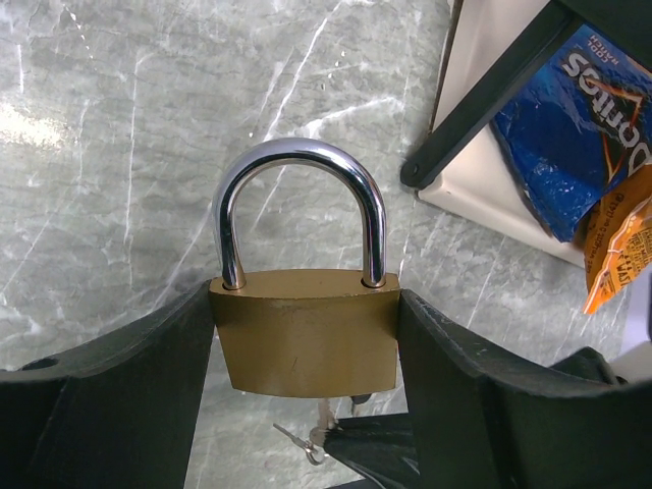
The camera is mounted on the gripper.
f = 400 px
(1) In image coordinates where y increases downward, which object has the smaller y value: the steel shackle or the brass padlock?
Solution: the steel shackle
(2) If the image were displayed upside down on a monitor, which of the brass padlock or the steel shackle would a viewer see further up the screen?
Solution: the brass padlock
